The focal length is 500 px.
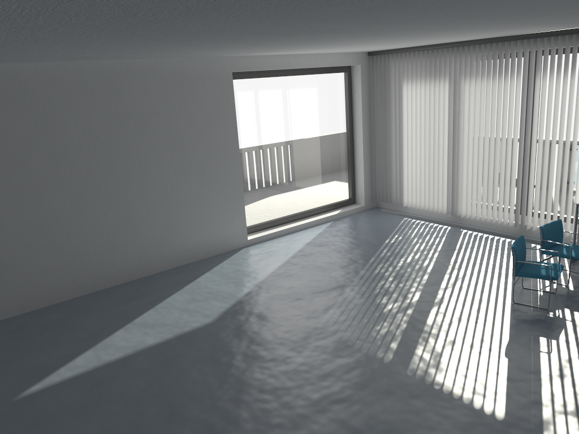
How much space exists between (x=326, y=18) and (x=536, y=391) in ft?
11.9

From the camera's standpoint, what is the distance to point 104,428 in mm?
4314

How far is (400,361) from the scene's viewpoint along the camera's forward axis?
5.00 metres

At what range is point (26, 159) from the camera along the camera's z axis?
644cm

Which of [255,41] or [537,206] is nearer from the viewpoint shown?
[255,41]

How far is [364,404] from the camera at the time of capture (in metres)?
4.39

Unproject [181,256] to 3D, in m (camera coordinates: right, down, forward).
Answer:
(-1.74, 0.63, 8.07)

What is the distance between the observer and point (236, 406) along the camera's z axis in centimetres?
449

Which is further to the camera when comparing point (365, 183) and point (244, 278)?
point (365, 183)

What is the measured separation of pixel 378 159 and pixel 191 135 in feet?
13.9

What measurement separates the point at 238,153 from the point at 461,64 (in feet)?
13.3

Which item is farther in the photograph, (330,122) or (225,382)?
(330,122)

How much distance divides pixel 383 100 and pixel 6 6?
326 inches

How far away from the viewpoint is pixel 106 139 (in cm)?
702

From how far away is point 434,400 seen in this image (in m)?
4.37

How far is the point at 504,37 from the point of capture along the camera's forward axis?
7.76m

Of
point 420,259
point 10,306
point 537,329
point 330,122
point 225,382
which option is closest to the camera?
point 225,382

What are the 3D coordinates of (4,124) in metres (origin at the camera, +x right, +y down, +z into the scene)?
(-3.54, -1.15, 6.21)

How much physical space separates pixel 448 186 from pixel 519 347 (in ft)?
14.8

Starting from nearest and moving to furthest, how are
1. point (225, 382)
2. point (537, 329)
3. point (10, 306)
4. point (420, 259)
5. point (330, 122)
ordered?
1. point (225, 382)
2. point (537, 329)
3. point (10, 306)
4. point (420, 259)
5. point (330, 122)

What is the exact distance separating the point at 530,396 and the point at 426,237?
14.7ft

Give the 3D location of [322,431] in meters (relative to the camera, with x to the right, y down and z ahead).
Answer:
(0.27, 1.75, 4.09)

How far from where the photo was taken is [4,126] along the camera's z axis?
6.22 m
